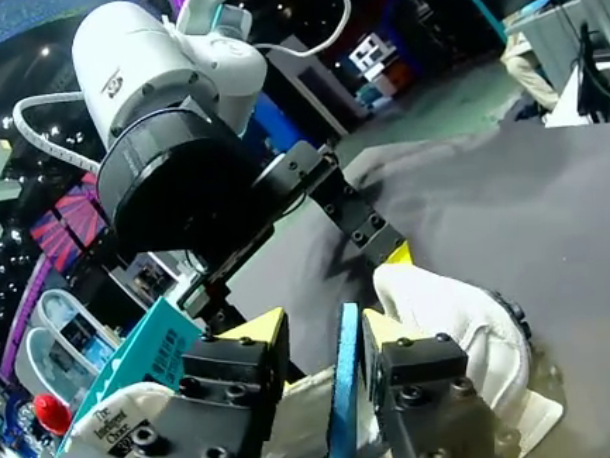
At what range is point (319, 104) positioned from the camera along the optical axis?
570.4cm

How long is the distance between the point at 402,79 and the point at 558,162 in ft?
18.51

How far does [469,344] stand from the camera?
94 millimetres

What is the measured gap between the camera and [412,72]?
184.41 inches

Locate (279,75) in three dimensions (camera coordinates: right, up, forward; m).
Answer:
(-0.575, 3.069, 5.449)

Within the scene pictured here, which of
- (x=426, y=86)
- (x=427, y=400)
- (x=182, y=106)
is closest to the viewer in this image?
(x=427, y=400)

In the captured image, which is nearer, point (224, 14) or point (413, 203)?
point (413, 203)

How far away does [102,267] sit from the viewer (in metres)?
5.94

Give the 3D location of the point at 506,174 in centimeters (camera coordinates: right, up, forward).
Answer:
(21.6, 5.6, 26.5)

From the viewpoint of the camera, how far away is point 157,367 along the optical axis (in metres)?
0.42

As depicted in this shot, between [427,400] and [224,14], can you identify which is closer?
[427,400]

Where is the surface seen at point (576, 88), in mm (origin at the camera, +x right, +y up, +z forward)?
(757, 383, 500)

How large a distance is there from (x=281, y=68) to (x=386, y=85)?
2.18 meters

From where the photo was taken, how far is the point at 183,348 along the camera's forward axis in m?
0.52

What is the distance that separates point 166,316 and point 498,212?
23.78 inches

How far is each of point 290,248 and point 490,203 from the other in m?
0.47

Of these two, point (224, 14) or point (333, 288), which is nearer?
point (333, 288)

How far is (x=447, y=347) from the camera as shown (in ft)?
0.26

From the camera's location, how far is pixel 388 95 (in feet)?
17.00

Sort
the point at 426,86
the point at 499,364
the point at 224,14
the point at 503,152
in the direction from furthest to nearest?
the point at 426,86 → the point at 224,14 → the point at 503,152 → the point at 499,364

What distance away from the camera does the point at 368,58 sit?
492.8 cm

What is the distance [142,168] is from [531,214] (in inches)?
10.84

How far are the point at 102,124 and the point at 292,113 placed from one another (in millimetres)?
5884
